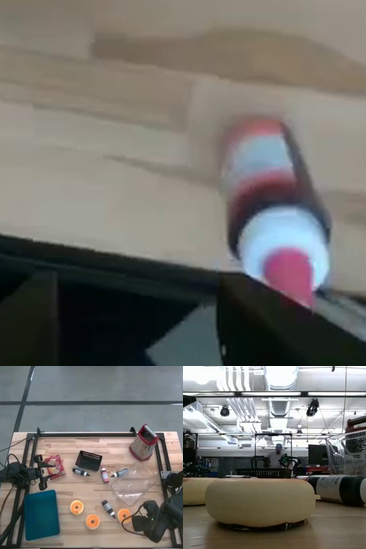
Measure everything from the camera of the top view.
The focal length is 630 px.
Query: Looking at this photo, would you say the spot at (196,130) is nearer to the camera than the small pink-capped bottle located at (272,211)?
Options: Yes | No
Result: No
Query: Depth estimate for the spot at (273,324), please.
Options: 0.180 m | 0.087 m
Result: 0.087 m
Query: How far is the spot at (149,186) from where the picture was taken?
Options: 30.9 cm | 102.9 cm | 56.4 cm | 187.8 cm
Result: 30.9 cm
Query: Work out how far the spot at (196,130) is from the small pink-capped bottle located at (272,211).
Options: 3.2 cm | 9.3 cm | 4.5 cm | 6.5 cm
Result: 9.3 cm
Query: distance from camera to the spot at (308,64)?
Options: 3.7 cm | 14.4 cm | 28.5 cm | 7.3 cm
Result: 28.5 cm
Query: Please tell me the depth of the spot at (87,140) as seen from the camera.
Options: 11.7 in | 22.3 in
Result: 11.7 in
